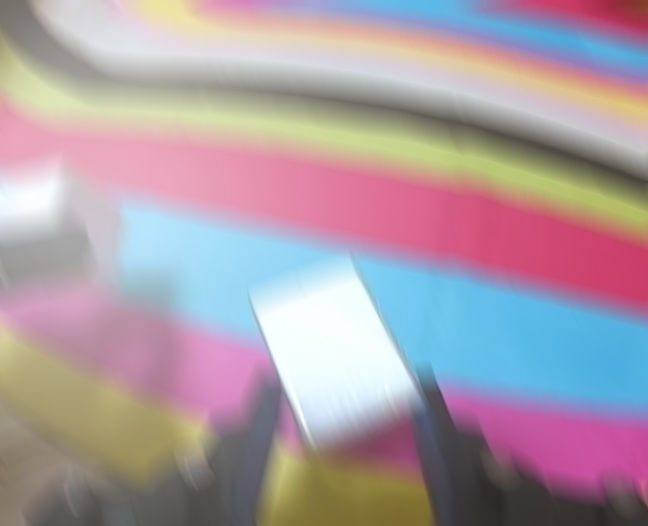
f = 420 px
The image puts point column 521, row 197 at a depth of 243 mm.
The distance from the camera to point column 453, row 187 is 247 mm.
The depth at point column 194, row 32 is 384 mm.
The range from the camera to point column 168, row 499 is 67 mm.
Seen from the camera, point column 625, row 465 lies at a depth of 145 mm.
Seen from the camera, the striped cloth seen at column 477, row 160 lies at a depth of 262 mm.
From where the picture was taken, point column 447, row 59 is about 349 mm away.
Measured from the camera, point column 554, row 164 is 263 mm away.
